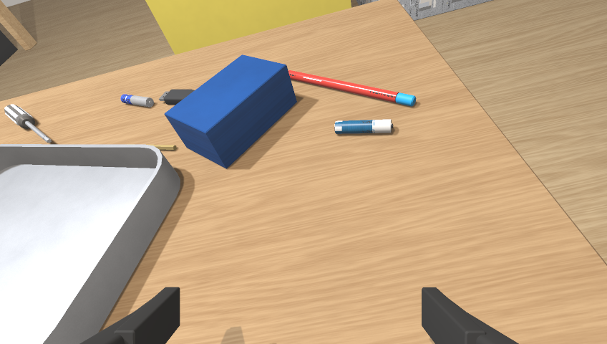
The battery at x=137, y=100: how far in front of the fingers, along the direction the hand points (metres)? 0.223 m or so.
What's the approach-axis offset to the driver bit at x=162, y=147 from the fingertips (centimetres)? 16.1 cm forward.
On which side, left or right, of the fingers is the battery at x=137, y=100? Left.
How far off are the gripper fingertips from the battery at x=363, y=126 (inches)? Looks like 6.1 in.
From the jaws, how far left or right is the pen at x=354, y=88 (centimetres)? 4.7 cm right, roughly.
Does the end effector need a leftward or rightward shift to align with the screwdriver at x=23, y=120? Left, that's it.
